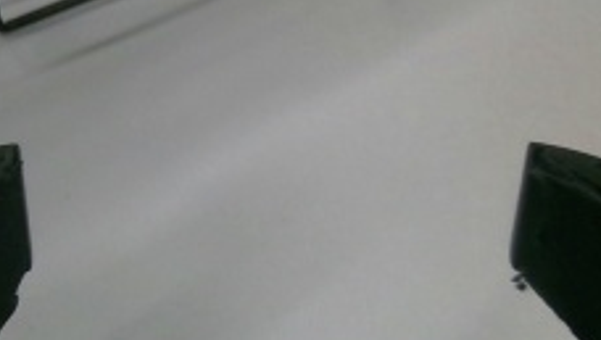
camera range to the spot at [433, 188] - 212mm.
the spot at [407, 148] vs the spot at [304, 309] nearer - The spot at [304, 309].
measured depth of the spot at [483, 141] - 232mm.
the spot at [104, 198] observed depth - 175mm.
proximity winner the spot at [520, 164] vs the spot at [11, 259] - The spot at [11, 259].
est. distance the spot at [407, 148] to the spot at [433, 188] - 18mm.
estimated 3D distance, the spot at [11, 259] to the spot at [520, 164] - 195mm.
